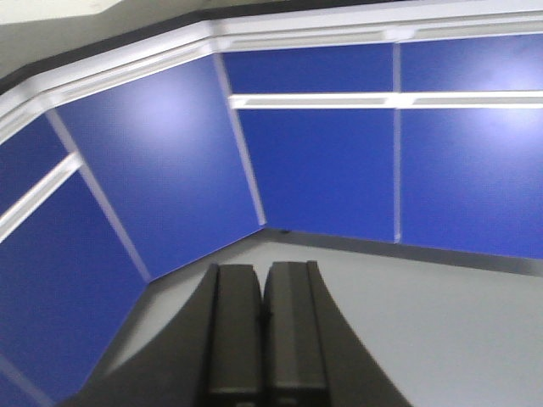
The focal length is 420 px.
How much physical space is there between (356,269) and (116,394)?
119.7 centimetres

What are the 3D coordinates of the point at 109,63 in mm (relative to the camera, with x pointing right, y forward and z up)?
(-319, 871, 253)

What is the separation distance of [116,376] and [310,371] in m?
0.033

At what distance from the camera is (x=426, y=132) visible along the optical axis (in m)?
0.907

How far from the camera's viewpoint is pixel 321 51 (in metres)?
0.866

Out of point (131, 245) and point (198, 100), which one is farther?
point (131, 245)

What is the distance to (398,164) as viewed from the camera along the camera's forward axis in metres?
0.982

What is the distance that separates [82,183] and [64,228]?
4.41 inches

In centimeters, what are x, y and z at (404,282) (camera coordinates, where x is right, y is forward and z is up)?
(38.6, 116.1, -26.8)

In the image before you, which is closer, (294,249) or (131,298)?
(131,298)

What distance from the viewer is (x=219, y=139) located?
106.9cm

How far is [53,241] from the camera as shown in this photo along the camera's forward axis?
0.907 m

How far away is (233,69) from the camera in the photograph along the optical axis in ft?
3.171

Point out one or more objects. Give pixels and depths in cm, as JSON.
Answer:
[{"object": "grey floor", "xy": [474, 314], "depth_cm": 105.8}]

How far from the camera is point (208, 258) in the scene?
1.299 meters

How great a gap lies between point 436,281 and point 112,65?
97.1 centimetres

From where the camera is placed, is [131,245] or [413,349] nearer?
[413,349]

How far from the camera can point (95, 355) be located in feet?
3.426
